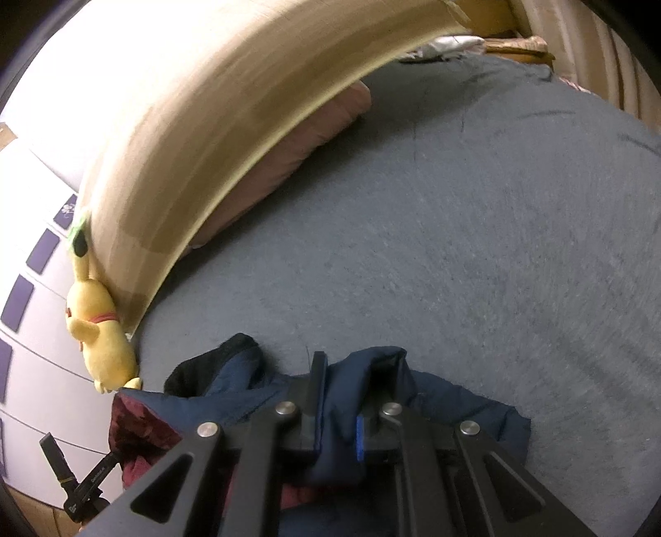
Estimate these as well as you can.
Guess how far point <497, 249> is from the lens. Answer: Depth: 0.184 metres.
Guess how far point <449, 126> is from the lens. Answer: Depth: 0.290 metres.
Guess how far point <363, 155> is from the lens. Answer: Depth: 0.362 metres.
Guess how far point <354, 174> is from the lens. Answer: Depth: 0.349 metres.
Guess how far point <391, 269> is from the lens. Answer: Depth: 0.239 metres.
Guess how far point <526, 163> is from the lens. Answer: Depth: 0.195 metres.
